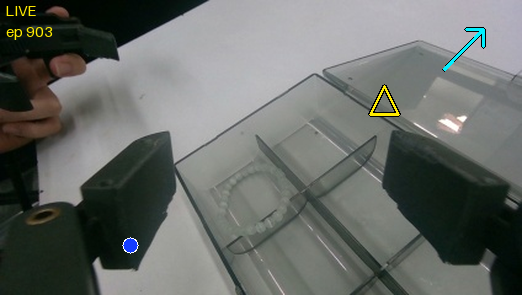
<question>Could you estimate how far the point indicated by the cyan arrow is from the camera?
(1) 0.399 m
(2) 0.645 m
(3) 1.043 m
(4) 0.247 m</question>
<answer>4</answer>
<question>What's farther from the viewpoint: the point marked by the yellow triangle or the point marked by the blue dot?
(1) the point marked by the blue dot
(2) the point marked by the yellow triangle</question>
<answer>2</answer>
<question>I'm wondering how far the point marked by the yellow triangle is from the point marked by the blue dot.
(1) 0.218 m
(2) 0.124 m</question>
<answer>1</answer>
